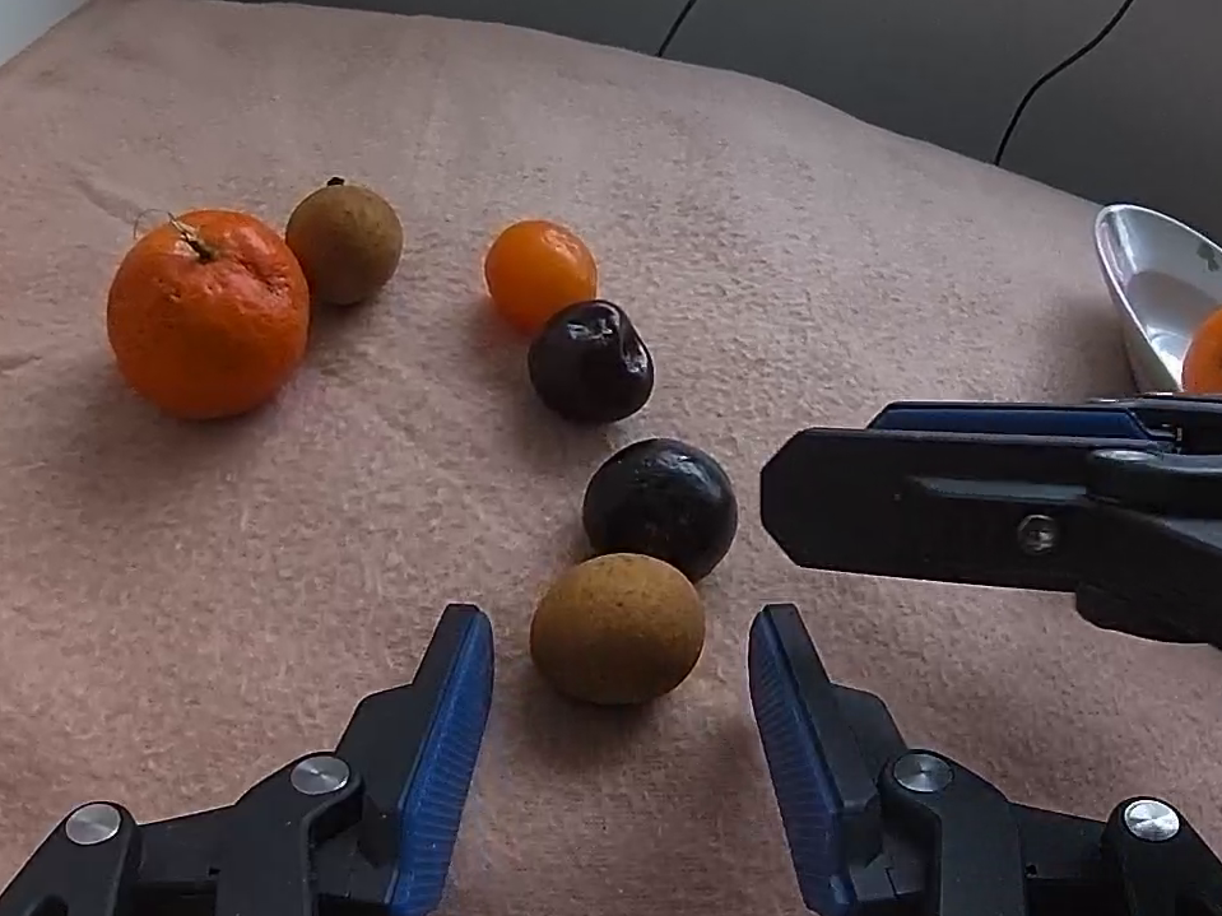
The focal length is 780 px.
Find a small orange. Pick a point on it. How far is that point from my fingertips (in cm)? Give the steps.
Where the fingertips would meet: at (620, 627), depth: about 13.1 cm
Small orange: at (539, 273), depth: about 16.4 cm
Ahead = object depth - fingertip depth = 16.4 - 13.1 = 3.3 cm
Right of the fingertips: about -1.7 cm
Down from the fingertips: about -6.7 cm
Total distance = sqrt(ahead^2 + right^2 + down^2) = sqrt(3.3^2 + (-1.7)^2 + (-6.7)^2) = 7.7 cm
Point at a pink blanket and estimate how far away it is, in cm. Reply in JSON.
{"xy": [65, 596], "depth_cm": 10.8}
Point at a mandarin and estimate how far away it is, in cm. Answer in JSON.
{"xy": [207, 314], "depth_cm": 12.4}
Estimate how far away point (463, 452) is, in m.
0.15
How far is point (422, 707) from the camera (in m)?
0.09
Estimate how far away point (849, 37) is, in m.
0.41
